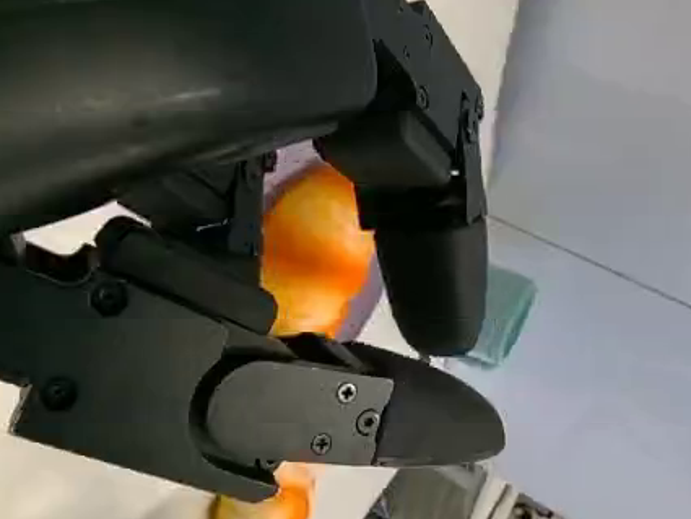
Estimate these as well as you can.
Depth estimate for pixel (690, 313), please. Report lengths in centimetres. Roughly 55.4 centimetres.
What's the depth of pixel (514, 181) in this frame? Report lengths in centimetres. Roughly 59.7 centimetres.
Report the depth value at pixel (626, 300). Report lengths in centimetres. Roughly 58.5 centimetres.
